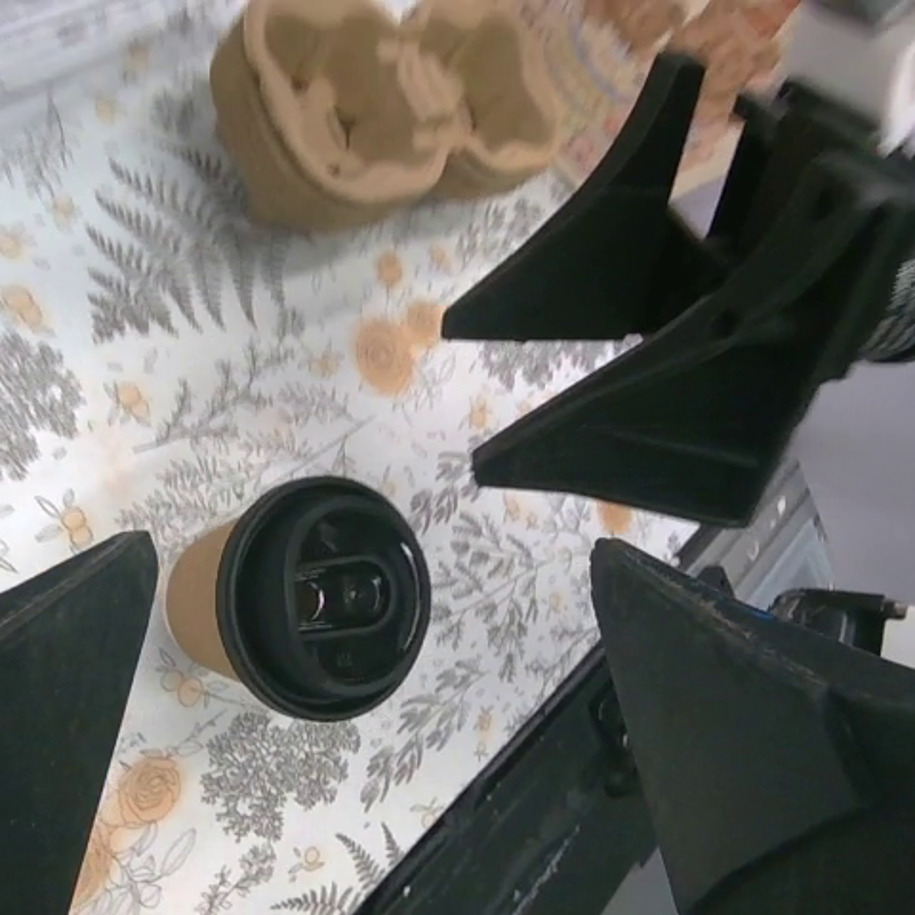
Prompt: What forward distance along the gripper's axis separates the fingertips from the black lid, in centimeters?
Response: 5.6

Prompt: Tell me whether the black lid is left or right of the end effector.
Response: left

